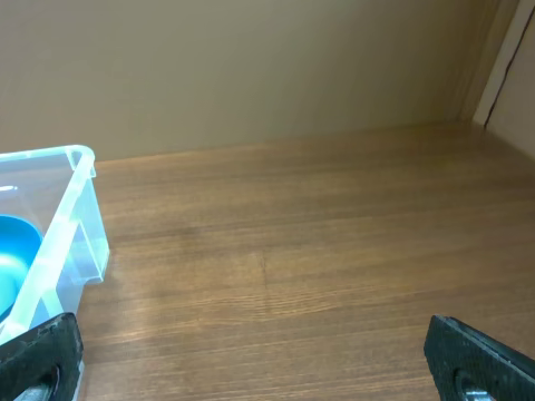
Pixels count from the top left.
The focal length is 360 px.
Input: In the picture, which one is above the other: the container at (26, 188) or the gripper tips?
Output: In the picture, the container at (26, 188) is above the gripper tips.
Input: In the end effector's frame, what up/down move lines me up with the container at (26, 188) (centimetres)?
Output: Move 9.1 centimetres down.
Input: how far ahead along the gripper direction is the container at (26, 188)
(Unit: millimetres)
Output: Roughly 310 millimetres ahead of the tips.
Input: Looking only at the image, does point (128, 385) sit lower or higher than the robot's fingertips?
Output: In the image, point (128, 385) appears lower than the robot's fingertips.
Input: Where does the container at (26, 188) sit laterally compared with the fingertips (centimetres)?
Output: Roughly 27.6 centimetres to the left.
